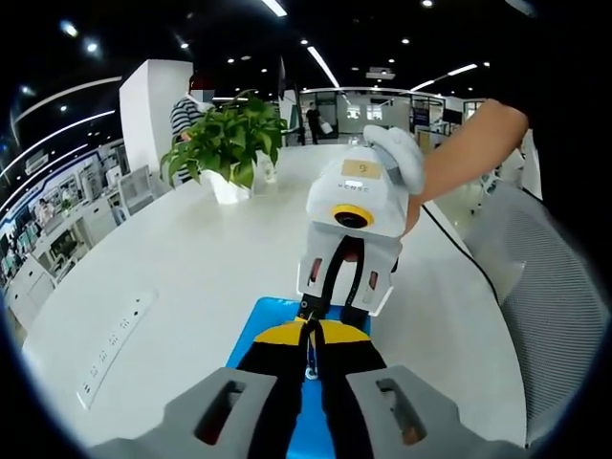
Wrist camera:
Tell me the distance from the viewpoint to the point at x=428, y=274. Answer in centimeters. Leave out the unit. 28.2
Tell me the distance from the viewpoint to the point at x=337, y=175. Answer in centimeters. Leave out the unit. 12.2
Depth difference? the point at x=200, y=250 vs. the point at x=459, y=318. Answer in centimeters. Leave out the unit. 19.8
